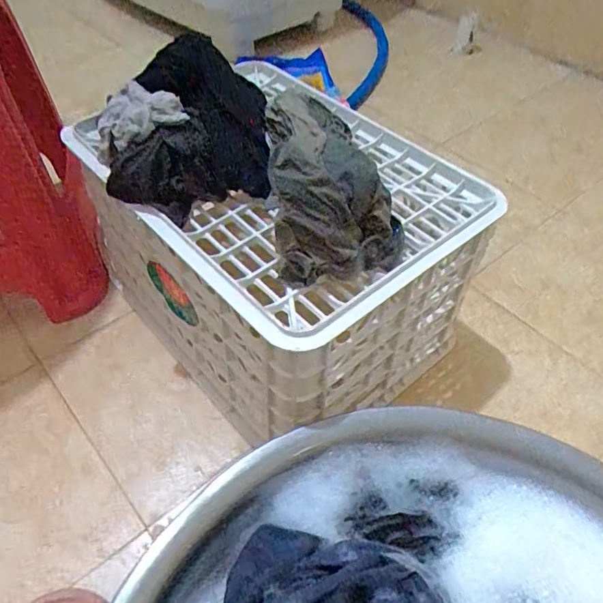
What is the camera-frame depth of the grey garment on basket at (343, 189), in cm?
52.8
